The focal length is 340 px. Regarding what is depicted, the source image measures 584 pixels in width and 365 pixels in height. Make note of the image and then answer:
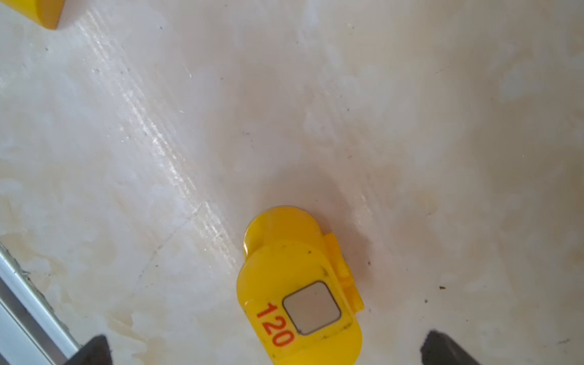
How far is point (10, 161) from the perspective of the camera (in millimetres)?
142

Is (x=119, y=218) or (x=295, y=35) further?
(x=119, y=218)

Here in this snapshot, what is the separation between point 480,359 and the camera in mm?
190

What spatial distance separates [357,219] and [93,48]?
0.435ft

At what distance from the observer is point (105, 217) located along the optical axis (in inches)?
6.02

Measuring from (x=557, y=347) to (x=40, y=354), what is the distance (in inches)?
10.52

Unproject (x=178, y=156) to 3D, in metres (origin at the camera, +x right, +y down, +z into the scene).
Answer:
(-0.050, -0.011, 0.146)

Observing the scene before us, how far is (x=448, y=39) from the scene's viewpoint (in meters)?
0.14

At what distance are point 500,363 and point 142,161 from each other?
0.665 ft

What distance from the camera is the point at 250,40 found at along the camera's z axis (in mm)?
133

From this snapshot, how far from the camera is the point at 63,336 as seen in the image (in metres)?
0.17

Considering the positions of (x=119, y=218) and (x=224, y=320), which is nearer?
(x=119, y=218)

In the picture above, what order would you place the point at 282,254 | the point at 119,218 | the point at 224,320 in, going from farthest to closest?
1. the point at 224,320
2. the point at 119,218
3. the point at 282,254

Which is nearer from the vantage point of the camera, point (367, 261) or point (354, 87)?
point (354, 87)

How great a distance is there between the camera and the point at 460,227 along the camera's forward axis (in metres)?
0.17

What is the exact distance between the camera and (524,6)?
135mm

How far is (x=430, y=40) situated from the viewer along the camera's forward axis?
0.450 ft

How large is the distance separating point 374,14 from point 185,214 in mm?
113

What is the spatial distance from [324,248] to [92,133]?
10.8 cm

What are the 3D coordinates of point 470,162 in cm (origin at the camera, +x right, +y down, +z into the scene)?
(7.7, -0.9, 15.5)

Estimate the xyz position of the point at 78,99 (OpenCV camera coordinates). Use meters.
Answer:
(-0.090, -0.033, 0.136)

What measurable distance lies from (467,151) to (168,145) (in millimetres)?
130

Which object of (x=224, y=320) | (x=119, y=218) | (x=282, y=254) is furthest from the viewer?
(x=224, y=320)
